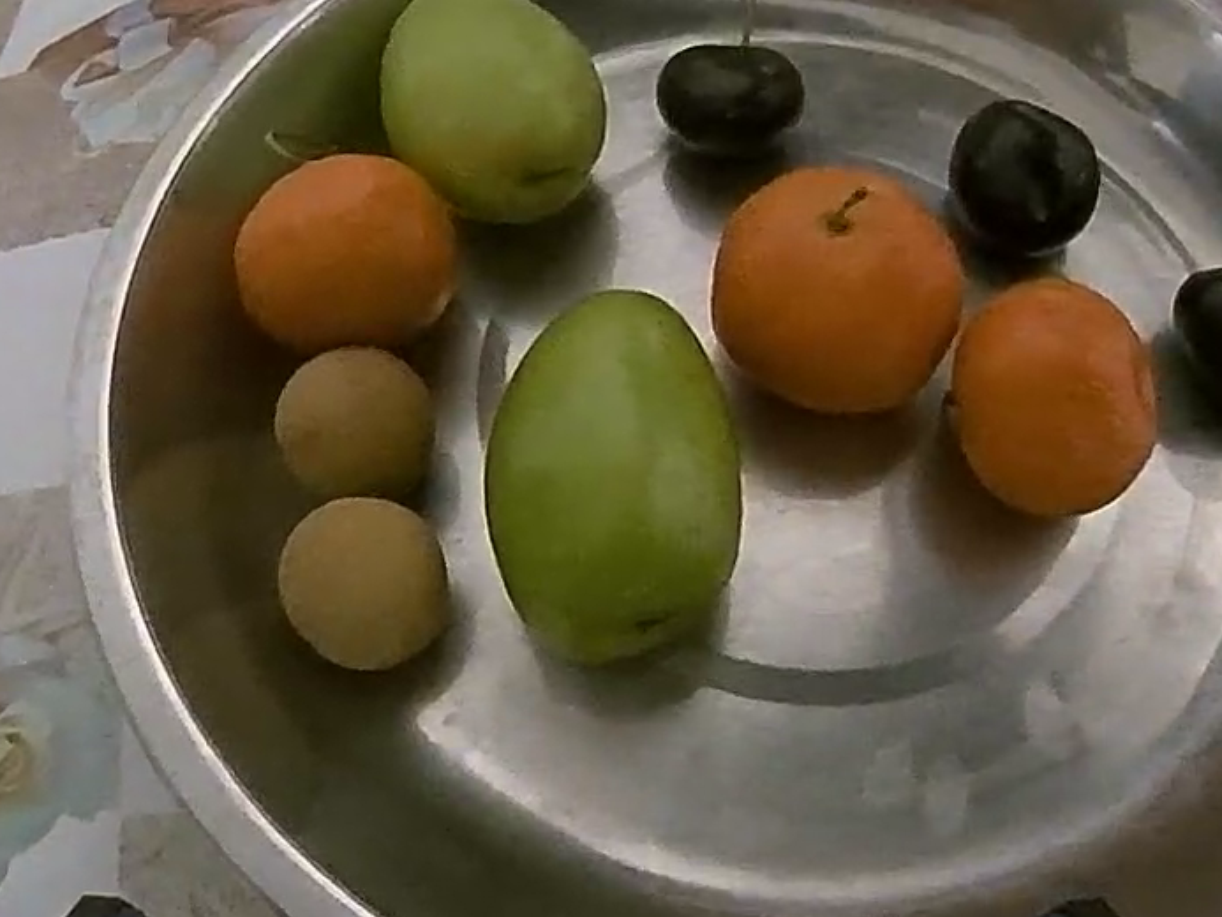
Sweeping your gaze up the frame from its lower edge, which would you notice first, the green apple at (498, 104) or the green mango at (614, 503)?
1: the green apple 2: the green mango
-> 2
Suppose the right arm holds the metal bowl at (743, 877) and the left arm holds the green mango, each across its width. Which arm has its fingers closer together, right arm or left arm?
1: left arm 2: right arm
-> 1
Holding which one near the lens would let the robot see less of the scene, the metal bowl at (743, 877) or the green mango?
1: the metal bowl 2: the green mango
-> 1
